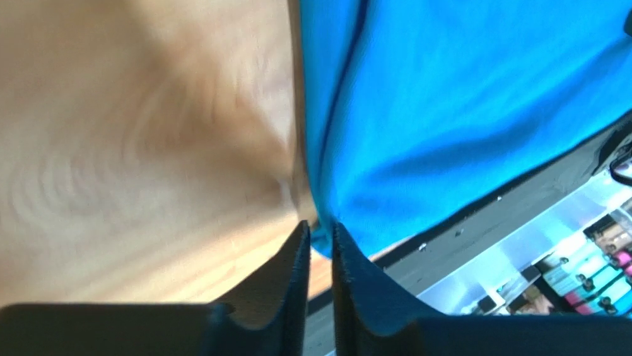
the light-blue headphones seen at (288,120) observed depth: Not in this picture
